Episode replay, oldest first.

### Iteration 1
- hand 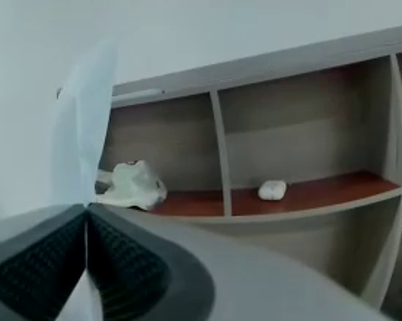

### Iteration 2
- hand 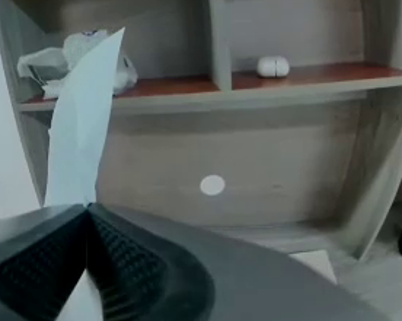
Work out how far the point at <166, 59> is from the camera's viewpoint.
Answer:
36.2 cm
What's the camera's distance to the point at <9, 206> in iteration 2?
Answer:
55.1 cm
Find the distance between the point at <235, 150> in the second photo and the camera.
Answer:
45.9 cm
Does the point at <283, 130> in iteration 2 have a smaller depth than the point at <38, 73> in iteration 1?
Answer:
yes
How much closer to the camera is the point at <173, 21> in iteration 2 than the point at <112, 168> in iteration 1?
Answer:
21.3 cm
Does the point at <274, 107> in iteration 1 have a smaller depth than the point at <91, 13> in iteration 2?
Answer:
no
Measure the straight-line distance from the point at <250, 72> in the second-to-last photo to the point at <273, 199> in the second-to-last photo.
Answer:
23.4 cm
